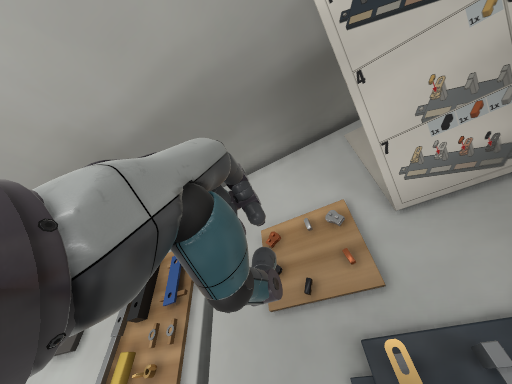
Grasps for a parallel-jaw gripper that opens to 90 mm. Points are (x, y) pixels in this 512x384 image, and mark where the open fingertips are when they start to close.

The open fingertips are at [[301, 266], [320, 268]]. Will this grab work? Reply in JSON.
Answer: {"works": false, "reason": "misses"}

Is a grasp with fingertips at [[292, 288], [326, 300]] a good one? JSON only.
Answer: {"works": true}

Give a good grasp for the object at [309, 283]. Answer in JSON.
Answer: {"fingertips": [[299, 285], [320, 289]]}

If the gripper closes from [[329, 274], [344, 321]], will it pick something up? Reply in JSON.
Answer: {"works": false, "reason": "misses"}

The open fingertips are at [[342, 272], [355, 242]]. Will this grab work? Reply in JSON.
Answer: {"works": true}

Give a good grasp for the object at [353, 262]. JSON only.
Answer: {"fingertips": [[337, 237], [364, 280]]}

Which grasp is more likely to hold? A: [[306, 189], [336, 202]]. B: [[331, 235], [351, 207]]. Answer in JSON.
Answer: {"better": "B", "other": "misses"}

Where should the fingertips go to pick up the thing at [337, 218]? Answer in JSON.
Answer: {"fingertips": [[328, 231], [341, 205]]}

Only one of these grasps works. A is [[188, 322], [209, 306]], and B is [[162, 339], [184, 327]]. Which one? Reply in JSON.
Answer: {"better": "B", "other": "misses"}

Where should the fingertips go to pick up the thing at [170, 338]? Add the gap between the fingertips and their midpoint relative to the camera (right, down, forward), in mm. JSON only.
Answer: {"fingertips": [[164, 336], [181, 325]], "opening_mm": 37, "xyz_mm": [-137, 230, 337]}

